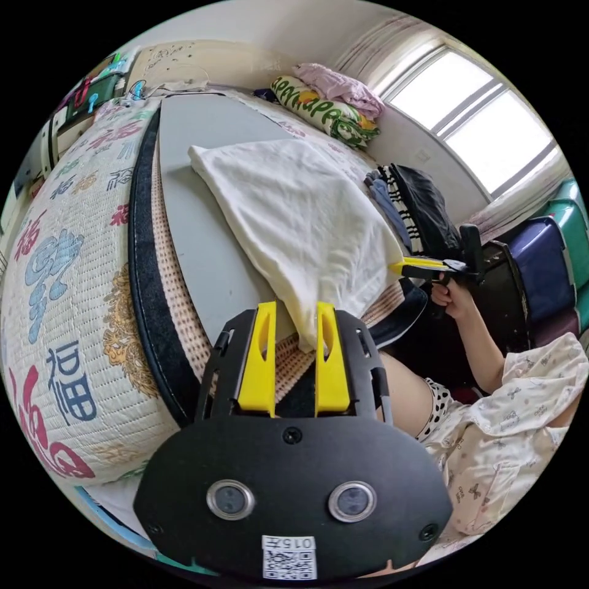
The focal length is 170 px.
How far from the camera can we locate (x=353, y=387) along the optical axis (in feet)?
0.21

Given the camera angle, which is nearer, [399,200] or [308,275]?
[308,275]

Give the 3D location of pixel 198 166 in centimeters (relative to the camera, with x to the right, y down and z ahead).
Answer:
(-17.6, -24.1, 22.4)

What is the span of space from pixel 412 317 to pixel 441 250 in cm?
42.4

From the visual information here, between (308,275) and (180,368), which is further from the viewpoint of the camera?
(308,275)

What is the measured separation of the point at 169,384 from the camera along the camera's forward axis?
134mm

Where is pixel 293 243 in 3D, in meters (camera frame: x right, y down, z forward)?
(-0.004, -0.084, 0.248)

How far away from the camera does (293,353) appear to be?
215mm

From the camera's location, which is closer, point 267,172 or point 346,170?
point 267,172

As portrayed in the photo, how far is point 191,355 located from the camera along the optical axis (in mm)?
156

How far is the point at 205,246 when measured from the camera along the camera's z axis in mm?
205

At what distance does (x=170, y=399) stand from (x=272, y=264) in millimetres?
199

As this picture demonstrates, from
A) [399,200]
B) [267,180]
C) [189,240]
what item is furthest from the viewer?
[399,200]

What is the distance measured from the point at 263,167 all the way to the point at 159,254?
0.789ft

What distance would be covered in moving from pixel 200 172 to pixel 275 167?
0.463ft

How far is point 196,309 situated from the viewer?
0.17 meters

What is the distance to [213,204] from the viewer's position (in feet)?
0.76

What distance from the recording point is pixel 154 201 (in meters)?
0.19

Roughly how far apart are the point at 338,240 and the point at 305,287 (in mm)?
109

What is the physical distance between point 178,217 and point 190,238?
0.05m

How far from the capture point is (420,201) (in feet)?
1.66

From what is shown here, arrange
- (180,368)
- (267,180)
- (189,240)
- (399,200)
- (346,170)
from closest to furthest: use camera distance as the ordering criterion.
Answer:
(180,368), (189,240), (267,180), (399,200), (346,170)

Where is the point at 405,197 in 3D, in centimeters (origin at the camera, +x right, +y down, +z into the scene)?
(41.9, -39.4, 51.2)
